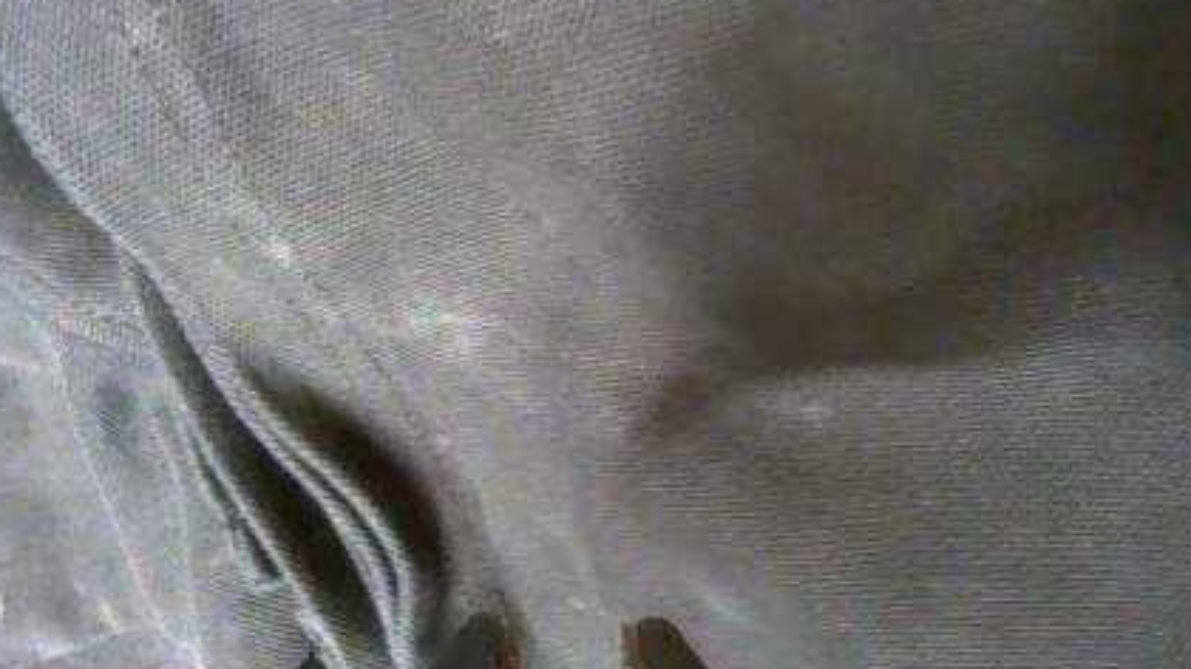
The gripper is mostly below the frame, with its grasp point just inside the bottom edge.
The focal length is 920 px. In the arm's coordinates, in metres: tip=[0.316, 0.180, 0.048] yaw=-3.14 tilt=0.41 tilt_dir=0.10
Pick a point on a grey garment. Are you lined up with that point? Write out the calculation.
Grey garment: at (752, 231)
Spot straight below the gripper: (663, 489)
Offset right in the image ≈ 0.007 m
Offset up in the image ≈ 0.036 m
Image right, in the arm's axes = (cos(yaw), sin(yaw)) = (cos(-3.14), sin(-3.14)) = (-1.000, -0.002)
Image up, in the arm's axes = (-sin(yaw), cos(yaw)) = (0.002, -1.000)
Move = offset right × image right + offset up × image up = 0.007 × (-1.000, -0.002) + 0.036 × (0.002, -1.000) = (-0.007, -0.036) m
Target = tip + move = (0.316, 0.180) + (-0.007, -0.036) = (0.309, 0.144) m
Length of the move = √((-0.007)² + (-0.036)²) = 0.037 m
Lined up (within 0.02 m)? 0.037 ≥ 0.02, so no
